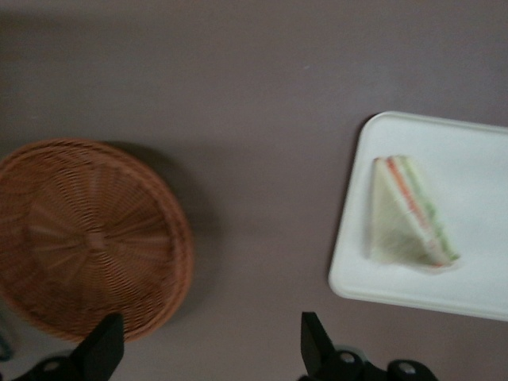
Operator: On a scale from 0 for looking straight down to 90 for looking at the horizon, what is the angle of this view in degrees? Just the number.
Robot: 14
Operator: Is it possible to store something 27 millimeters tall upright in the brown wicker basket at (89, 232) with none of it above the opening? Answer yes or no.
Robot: Yes
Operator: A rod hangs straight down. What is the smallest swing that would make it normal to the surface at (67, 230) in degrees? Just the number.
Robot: 2
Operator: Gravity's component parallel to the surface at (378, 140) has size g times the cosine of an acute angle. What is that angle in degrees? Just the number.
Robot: 89
